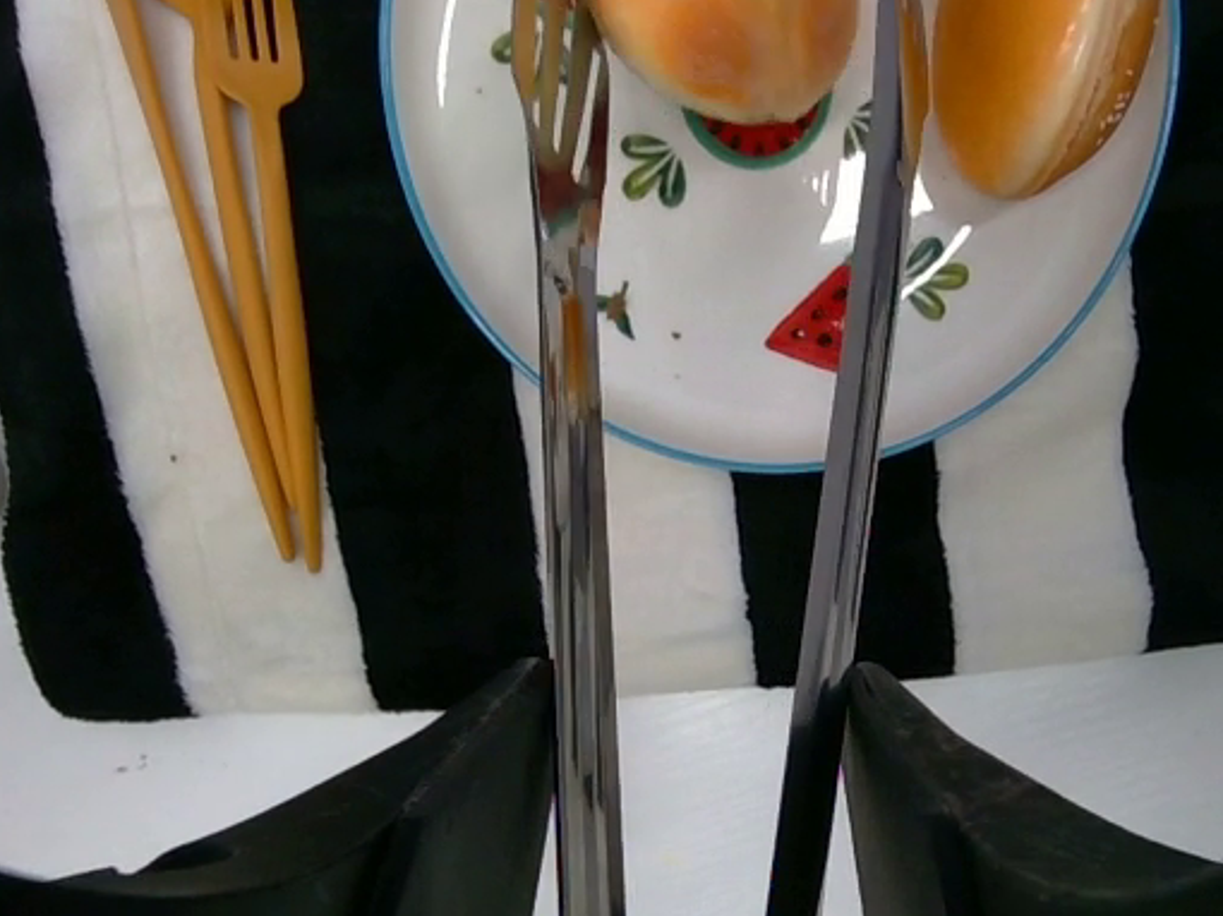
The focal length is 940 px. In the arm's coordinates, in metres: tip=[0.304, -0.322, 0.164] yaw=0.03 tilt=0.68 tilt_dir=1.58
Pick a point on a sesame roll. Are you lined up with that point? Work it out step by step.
Sesame roll: pixel (1039, 63)
Spot straight below the gripper: (712, 529)
Error right in the image ~ 0.074 m
Error up in the image ~ 0.113 m
Image right, in the arm's axes = (cos(yaw), sin(yaw)) = (cos(0.03), sin(0.03)) = (1.000, 0.030)
Image up, in the arm's axes = (-sin(yaw), cos(yaw)) = (-0.030, 1.000)
Move = error right * image right + error up * image up = 0.074 * (1.000, 0.030) + 0.113 * (-0.030, 1.000) = (0.071, 0.115) m
Target = tip + move = (0.304, -0.322) + (0.071, 0.115) = (0.375, -0.207) m
Length of the move = sqrt(0.071**2 + 0.115**2) = 0.135 m
Lined up (within 0.02 m)? 0.135 >= 0.02, so no
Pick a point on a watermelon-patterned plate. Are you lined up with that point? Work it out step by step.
Watermelon-patterned plate: pixel (756, 447)
Spot straight below the gripper: (712, 529)
Error right in the image ~ 0.013 m
Error up in the image ~ 0.025 m
Image right, in the arm's axes = (cos(yaw), sin(yaw)) = (cos(0.03), sin(0.03)) = (1.000, 0.030)
Image up, in the arm's axes = (-sin(yaw), cos(yaw)) = (-0.030, 1.000)
Move = error right * image right + error up * image up = 0.013 * (1.000, 0.030) + 0.025 * (-0.030, 1.000) = (0.012, 0.025) m
Target = tip + move = (0.304, -0.322) + (0.012, 0.025) = (0.316, -0.297) m
Length of the move = sqrt(0.012**2 + 0.025**2) = 0.028 m
Lined up (within 0.02 m)? 0.028 >= 0.02, so no
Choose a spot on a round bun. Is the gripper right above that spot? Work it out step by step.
Round bun: pixel (720, 32)
Spot straight below the gripper: (712, 529)
Error right in the image ~ 0.004 m
Error up in the image ~ 0.121 m
Image right, in the arm's axes = (cos(yaw), sin(yaw)) = (cos(0.03), sin(0.03)) = (1.000, 0.030)
Image up, in the arm's axes = (-sin(yaw), cos(yaw)) = (-0.030, 1.000)
Move = error right * image right + error up * image up = 0.004 * (1.000, 0.030) + 0.121 * (-0.030, 1.000) = (0.000, 0.121) m
Target = tip + move = (0.304, -0.322) + (0.000, 0.121) = (0.304, -0.201) m
Length of the move = sqrt(0.000**2 + 0.121**2) = 0.121 m
Lined up (within 0.02 m)? 0.121 >= 0.02, so no
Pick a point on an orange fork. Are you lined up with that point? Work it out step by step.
Orange fork: pixel (264, 267)
Spot straight below the gripper: (712, 529)
Error right in the image ~ -0.125 m
Error up in the image ~ 0.077 m
Image right, in the arm's axes = (cos(yaw), sin(yaw)) = (cos(0.03), sin(0.03)) = (1.000, 0.030)
Image up, in the arm's axes = (-sin(yaw), cos(yaw)) = (-0.030, 1.000)
Move = error right * image right + error up * image up = -0.125 * (1.000, 0.030) + 0.077 * (-0.030, 1.000) = (-0.127, 0.073) m
Target = tip + move = (0.304, -0.322) + (-0.127, 0.073) = (0.177, -0.249) m
Length of the move = sqrt((-0.127)**2 + 0.073**2) = 0.146 m
Lined up (within 0.02 m)? 0.146 >= 0.02, so no
